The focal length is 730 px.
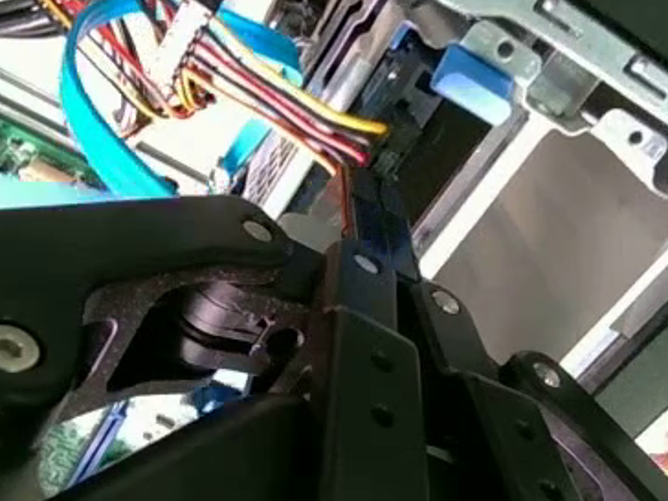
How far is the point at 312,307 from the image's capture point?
112mm

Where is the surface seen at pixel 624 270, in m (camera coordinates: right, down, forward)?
(0.069, 0.005, 0.174)

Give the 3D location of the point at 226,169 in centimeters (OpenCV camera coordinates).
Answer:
(-3.6, -2.7, 24.6)

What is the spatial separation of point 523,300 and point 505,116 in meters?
0.109

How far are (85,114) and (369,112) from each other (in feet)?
0.206

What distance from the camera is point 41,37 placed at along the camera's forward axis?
9.88 inches

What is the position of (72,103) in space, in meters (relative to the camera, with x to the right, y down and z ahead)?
(-0.046, -0.026, 0.128)

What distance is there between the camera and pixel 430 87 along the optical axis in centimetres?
15.7

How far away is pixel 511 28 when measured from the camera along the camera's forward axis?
0.146 metres

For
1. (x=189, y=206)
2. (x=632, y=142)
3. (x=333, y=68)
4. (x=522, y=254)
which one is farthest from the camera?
(x=522, y=254)

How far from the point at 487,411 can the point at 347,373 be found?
21mm

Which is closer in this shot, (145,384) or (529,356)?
(145,384)

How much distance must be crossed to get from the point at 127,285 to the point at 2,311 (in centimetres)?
2.0

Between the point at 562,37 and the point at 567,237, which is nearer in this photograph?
the point at 562,37

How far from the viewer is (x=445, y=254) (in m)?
0.174

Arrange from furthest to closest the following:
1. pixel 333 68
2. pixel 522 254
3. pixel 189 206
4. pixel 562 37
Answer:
pixel 522 254, pixel 333 68, pixel 562 37, pixel 189 206

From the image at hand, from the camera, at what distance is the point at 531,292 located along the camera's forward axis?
243 millimetres

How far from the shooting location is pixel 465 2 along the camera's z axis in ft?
0.437

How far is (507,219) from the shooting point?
0.283 metres

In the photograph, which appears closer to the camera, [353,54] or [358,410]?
[358,410]

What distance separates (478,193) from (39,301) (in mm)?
112

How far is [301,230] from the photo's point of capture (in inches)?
5.51

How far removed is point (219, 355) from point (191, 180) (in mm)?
217
